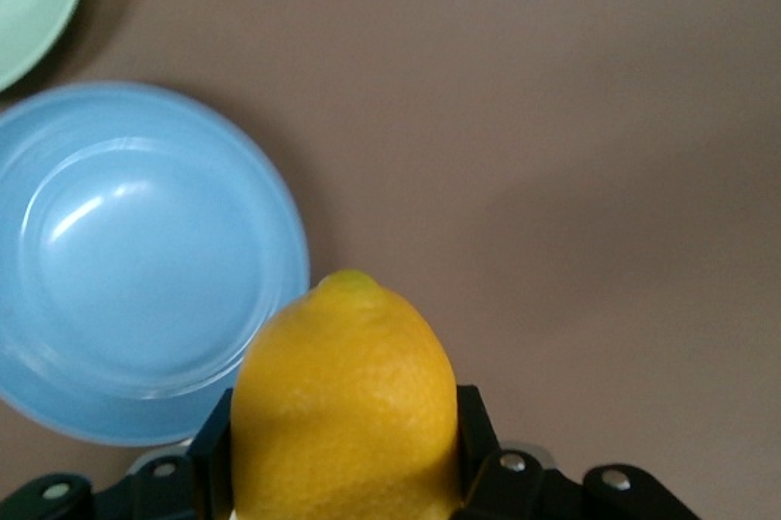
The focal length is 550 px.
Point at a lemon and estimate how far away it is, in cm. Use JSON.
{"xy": [344, 412], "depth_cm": 12.0}
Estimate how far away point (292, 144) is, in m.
0.30
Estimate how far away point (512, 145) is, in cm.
30.6
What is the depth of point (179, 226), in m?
0.30
